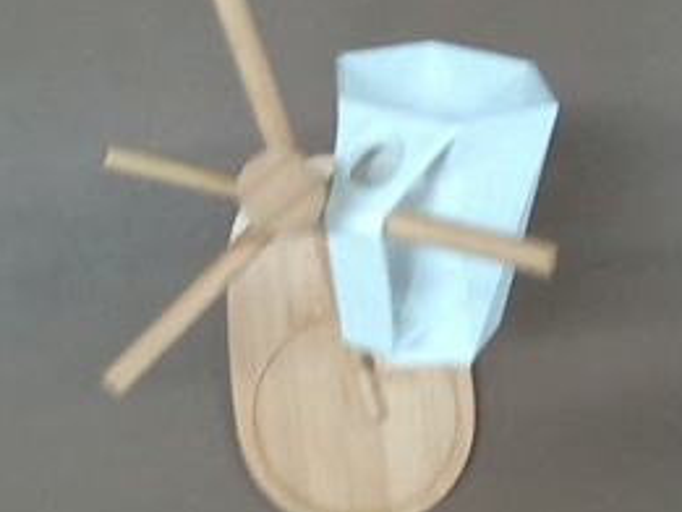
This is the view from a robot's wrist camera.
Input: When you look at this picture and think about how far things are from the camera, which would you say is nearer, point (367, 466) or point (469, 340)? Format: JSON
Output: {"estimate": "point (469, 340)"}
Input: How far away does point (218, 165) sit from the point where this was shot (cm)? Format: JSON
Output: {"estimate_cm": 59.0}
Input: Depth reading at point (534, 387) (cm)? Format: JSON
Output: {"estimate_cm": 58.4}
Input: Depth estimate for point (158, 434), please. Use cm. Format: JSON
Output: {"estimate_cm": 59.4}
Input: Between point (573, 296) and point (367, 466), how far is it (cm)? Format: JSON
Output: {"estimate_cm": 15.5}
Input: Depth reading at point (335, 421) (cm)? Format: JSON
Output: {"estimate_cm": 58.3}
